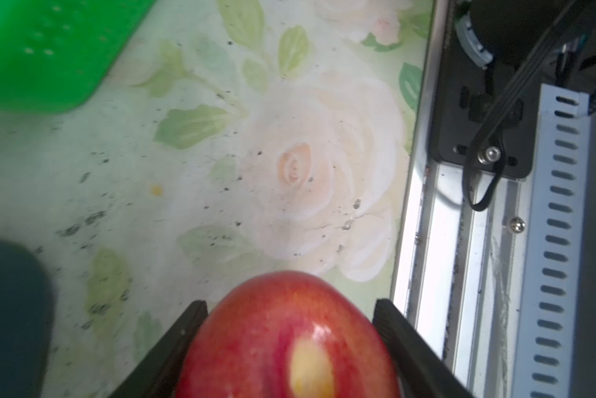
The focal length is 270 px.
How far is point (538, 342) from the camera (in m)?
0.18
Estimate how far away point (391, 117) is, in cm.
19.5
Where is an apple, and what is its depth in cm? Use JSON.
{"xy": [287, 348], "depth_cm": 6.5}
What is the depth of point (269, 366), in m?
0.06
